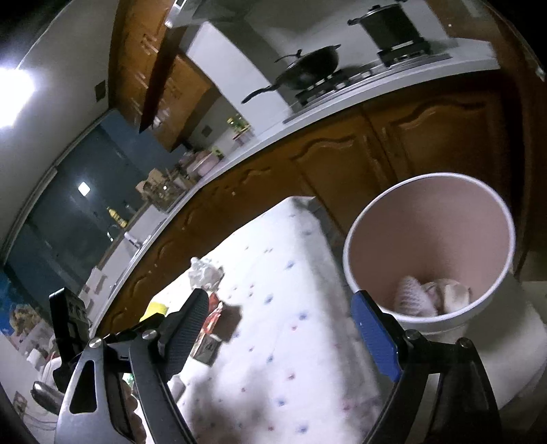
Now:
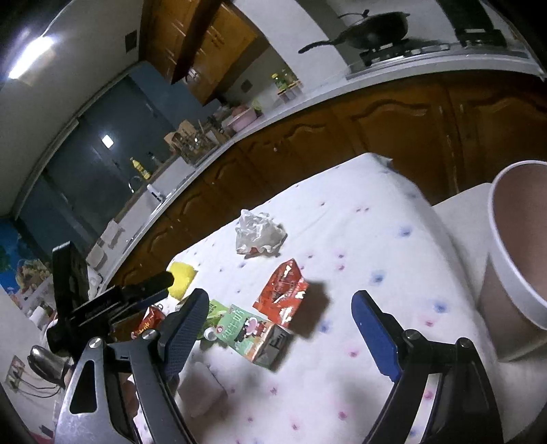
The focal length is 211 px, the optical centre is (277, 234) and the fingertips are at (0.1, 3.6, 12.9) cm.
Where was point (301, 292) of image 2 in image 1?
[218, 313]
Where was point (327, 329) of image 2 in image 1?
[238, 335]
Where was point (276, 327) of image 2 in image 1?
[206, 335]
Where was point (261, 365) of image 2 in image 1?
[201, 361]
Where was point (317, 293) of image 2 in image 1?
[235, 313]
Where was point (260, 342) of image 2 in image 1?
[198, 346]
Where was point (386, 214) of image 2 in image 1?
[282, 252]
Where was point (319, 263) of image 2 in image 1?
[239, 293]
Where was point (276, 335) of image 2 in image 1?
[209, 341]
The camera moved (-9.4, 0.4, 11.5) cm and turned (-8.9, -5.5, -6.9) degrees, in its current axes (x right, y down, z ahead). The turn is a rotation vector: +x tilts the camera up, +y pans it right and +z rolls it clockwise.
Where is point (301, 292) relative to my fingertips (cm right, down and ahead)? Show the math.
Match in image 1: (218, 313)
Lens distortion: too large to triangulate
Depth by eye ≈ 20.2 cm
Right of the camera ≈ 2.4 cm
Down from the camera ≈ 5.7 cm
From the fingertips = (right, down, depth) - fingertips = (2.4, 5.7, 20.2) - (0.1, 3.6, 12.9) = (2.3, 2.1, 7.3) cm
Would the fingertips close on that exact spot? no
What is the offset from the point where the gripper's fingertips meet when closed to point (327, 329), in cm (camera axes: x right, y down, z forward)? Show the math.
Match in image 1: (238, 335)
Lens distortion: too large to triangulate
Depth by eye ≈ 19.0 cm
Right of the camera ≈ 5.0 cm
Down from the camera ≈ 9.4 cm
From the fingertips = (right, down, depth) - fingertips = (5.0, 9.4, 19.0) - (0.1, 3.6, 12.9) = (4.9, 5.8, 6.1) cm
Would the fingertips close on that exact spot? no
